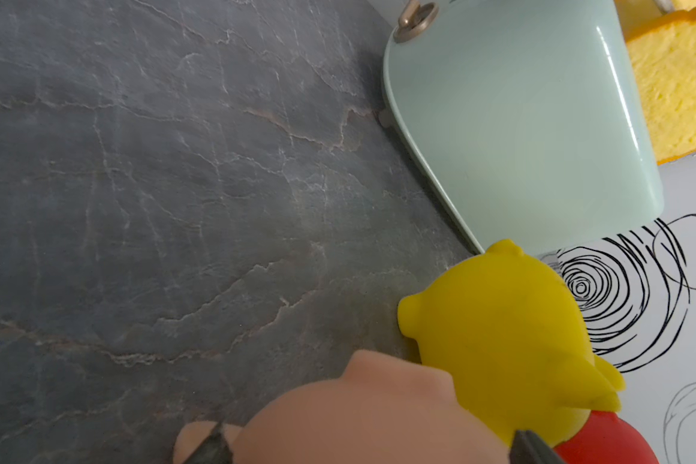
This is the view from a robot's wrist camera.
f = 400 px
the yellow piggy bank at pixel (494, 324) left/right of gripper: right
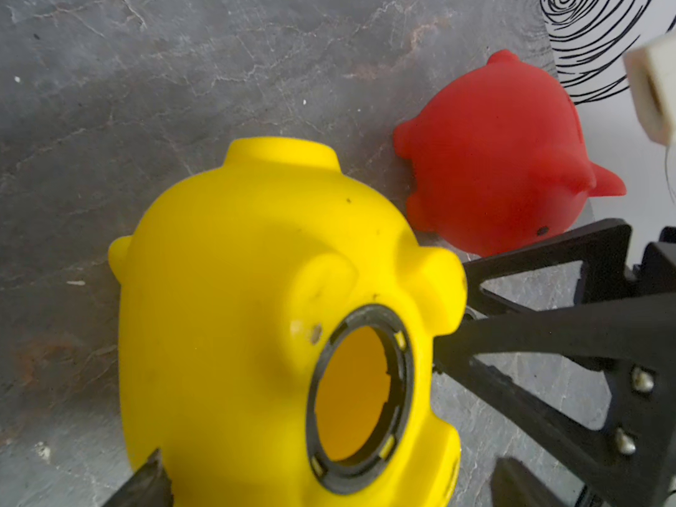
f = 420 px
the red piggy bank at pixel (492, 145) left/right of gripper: right
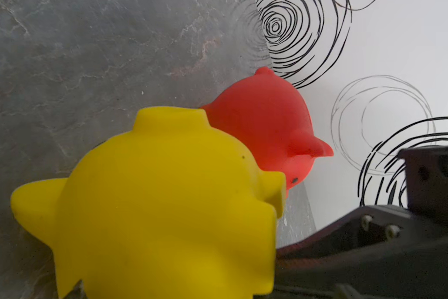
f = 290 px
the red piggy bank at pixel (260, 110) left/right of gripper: right
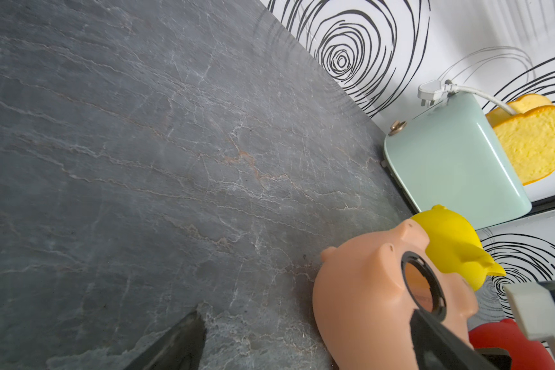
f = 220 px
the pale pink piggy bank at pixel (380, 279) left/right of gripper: right
